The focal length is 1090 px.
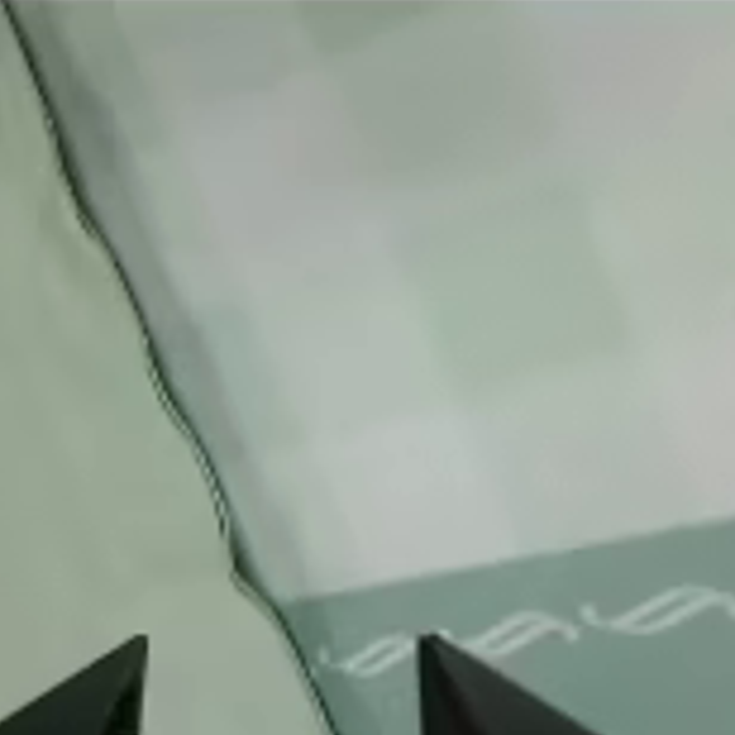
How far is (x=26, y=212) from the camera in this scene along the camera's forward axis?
0.290 meters

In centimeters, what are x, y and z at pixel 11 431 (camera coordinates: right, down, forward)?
(-10.5, 1.9, 31.5)

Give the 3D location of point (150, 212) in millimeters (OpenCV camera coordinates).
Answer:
(-54, -39, 274)

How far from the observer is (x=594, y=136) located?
22.9 centimetres

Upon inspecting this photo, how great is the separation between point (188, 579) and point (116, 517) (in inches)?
1.09

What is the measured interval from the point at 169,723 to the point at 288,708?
46mm

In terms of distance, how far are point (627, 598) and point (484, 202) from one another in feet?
0.316

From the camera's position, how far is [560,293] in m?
0.240

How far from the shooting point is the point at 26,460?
316mm

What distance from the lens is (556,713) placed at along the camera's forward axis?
15.7cm

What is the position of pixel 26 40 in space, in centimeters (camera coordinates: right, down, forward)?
(-8.5, -8.1, 27.3)

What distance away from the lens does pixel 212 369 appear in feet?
0.921

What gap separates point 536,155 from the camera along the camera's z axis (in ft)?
0.768

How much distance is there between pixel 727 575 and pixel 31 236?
193 millimetres

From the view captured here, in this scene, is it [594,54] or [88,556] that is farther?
[88,556]

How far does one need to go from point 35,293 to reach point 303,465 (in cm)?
8.9

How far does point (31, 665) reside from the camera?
34.4 centimetres

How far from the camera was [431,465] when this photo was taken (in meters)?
0.264

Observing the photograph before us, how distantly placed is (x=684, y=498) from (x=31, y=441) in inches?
7.15
